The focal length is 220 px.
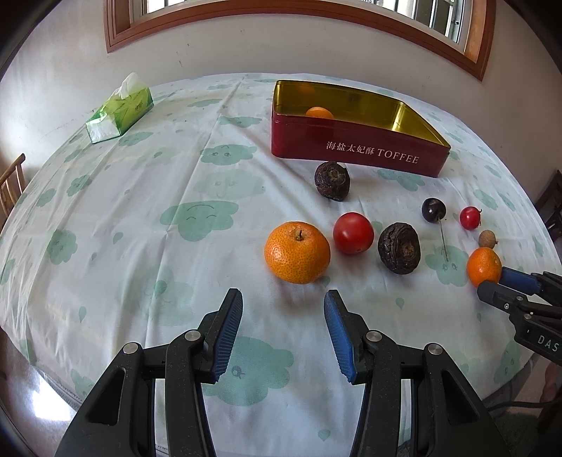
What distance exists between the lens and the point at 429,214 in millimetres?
179

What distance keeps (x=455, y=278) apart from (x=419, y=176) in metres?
0.14

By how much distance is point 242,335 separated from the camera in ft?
0.40

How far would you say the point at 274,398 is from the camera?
0.329 ft

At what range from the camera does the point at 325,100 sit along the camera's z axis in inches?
12.63

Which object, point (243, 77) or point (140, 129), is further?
point (243, 77)

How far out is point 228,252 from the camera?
0.512ft

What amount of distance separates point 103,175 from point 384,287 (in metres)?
0.35

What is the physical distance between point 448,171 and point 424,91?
62.8 centimetres

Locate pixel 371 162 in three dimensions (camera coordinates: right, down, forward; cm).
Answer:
(10.5, -9.0, 23.0)

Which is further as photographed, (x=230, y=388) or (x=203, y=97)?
(x=203, y=97)

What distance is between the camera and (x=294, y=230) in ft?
0.44

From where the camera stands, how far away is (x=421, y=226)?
18.3 centimetres

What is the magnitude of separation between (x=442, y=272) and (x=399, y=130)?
28.9 centimetres

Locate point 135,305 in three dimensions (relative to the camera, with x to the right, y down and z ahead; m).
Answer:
(-0.107, 0.049, 0.124)

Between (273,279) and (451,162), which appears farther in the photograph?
(451,162)

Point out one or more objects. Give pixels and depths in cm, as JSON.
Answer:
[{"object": "dark cherry", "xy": [433, 210], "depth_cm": 17.6}, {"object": "mandarin", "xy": [297, 251], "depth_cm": 12.5}, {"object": "red toffee tin", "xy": [369, 155], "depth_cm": 22.2}, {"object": "green tissue pack", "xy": [119, 109], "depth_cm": 25.7}, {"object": "cloud-print cloth", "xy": [141, 229], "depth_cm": 16.4}]

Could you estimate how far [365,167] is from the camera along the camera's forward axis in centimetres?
23.0
